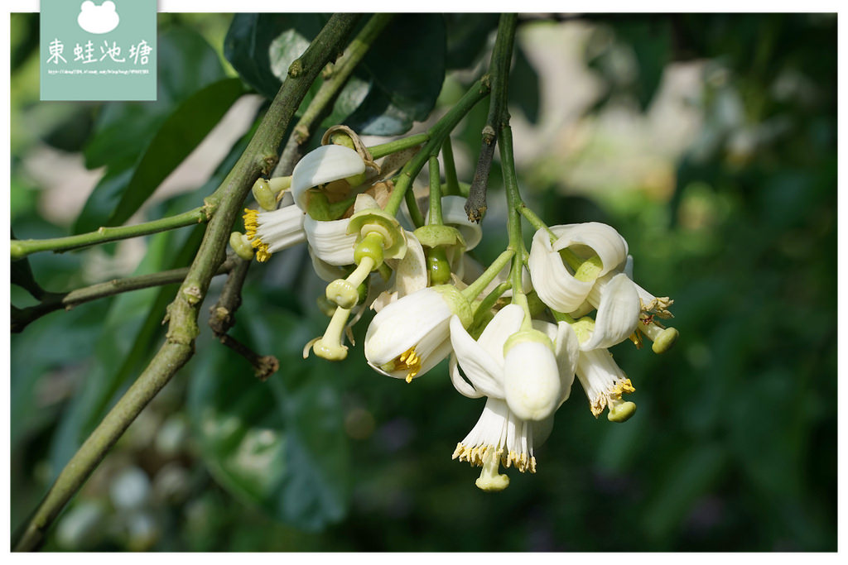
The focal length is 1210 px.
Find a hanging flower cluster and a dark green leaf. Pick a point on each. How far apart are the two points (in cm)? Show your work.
Hanging flower cluster: pixel (461, 295), depth ≈ 22.8 cm
Dark green leaf: pixel (143, 120), depth ≈ 36.0 cm
Gap across the image ≈ 10.4 cm
Depth gap = 36.0 - 22.8 = 13.2 cm
Straight-line distance = √(gap across the image² + depth gap²) = √(10.4² + 13.2²) = 16.8 cm
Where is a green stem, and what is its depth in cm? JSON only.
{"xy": [195, 276], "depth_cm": 23.9}
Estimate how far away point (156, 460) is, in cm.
53.9
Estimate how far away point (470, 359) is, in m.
0.22
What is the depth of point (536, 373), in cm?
21.6
